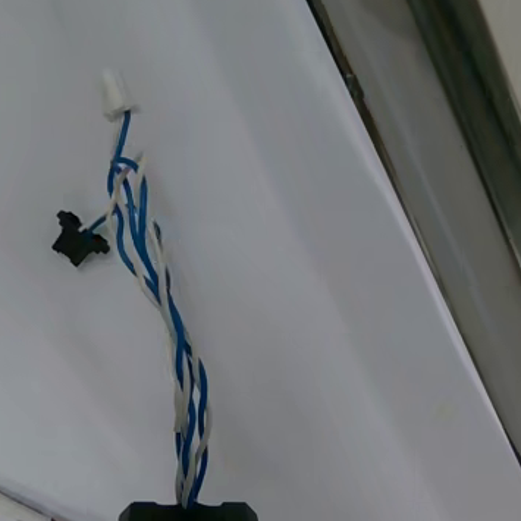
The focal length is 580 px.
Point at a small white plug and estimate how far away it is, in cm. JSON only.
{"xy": [115, 97], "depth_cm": 14.3}
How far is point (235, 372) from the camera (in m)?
0.156
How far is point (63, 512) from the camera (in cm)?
16.9
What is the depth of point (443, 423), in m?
0.156
